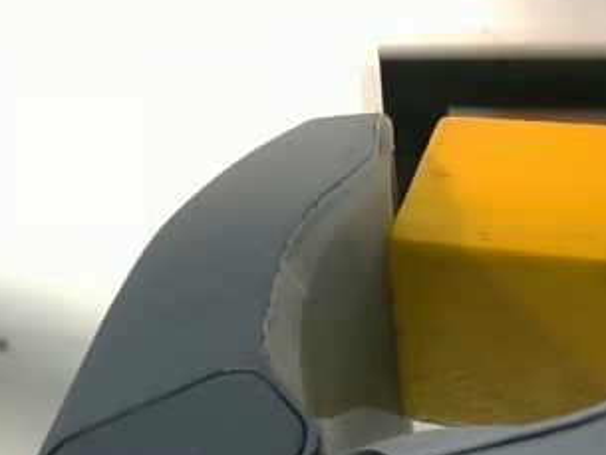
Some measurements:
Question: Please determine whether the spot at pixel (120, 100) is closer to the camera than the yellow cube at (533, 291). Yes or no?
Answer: No.

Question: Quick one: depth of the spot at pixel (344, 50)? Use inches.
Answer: 8 inches.

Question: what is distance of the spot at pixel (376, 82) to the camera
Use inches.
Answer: 8 inches.

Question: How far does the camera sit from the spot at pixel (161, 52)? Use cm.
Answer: 22 centimeters.

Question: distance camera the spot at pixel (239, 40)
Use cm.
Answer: 22 centimeters.

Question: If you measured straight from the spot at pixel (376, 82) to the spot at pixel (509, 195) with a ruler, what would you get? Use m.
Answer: 0.10 meters.

